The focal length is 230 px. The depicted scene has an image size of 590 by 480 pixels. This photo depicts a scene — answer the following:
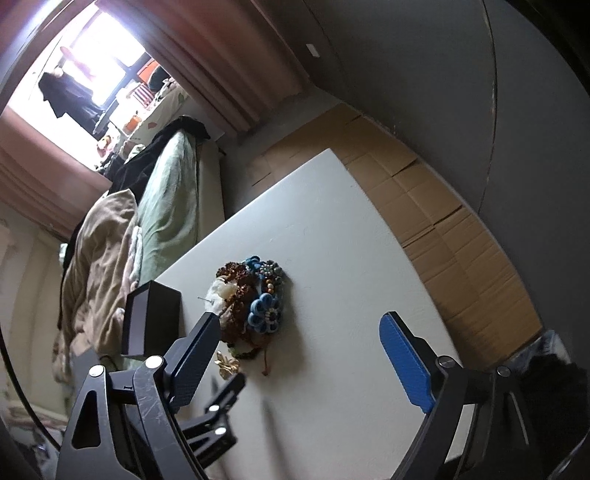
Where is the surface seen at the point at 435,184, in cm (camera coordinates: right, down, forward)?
(45.7, -23.2, 63.2)

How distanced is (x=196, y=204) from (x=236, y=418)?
2.510ft

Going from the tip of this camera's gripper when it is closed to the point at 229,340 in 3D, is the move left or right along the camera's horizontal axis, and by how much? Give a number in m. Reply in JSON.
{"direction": "left", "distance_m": 0.071}

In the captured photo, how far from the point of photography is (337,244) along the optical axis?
0.717ft

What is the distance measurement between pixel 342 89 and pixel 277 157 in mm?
512

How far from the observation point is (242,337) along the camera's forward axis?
0.711 feet

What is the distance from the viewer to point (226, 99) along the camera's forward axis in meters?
1.142

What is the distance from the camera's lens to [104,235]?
1.726 feet

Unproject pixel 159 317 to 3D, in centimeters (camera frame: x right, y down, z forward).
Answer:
(-19.8, 9.1, 27.3)

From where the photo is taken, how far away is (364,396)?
0.490ft

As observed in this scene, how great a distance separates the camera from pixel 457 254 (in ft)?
1.709

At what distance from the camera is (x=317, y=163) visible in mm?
279

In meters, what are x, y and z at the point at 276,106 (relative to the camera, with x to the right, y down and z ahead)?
(-0.146, -1.010, 1.325)

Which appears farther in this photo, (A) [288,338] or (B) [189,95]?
(B) [189,95]

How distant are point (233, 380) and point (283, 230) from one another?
0.171 m

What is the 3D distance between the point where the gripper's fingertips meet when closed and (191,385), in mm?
73

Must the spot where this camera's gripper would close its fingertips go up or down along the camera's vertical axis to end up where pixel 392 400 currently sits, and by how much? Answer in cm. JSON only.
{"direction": "down", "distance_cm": 7.5}

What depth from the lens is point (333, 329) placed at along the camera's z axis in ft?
0.614

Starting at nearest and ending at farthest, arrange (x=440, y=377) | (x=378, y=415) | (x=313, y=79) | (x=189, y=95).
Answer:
(x=440, y=377)
(x=378, y=415)
(x=189, y=95)
(x=313, y=79)

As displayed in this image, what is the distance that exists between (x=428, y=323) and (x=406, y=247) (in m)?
0.519

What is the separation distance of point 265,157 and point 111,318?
108.7 centimetres

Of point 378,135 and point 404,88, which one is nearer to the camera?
point 404,88

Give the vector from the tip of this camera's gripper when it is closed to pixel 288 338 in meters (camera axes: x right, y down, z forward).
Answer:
(-0.010, 0.044, 0.076)

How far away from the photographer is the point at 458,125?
0.378 metres

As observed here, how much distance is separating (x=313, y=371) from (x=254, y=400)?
7.6 centimetres

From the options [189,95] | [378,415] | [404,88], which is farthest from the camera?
[189,95]

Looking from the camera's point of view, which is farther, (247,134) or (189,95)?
(247,134)
